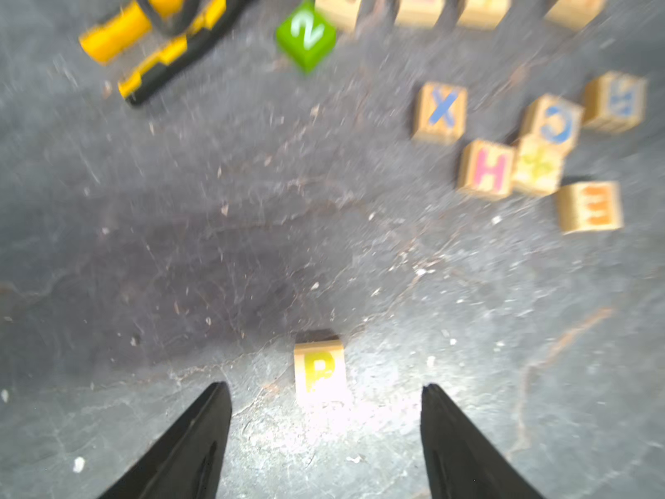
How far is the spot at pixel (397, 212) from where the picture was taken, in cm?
19.1
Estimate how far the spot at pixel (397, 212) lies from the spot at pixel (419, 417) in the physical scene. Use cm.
12.5
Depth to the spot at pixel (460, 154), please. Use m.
0.197
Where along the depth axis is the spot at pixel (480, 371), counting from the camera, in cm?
18.8
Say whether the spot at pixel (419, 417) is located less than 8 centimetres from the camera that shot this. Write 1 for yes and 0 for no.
0
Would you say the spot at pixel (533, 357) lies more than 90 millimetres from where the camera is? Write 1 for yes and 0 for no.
1
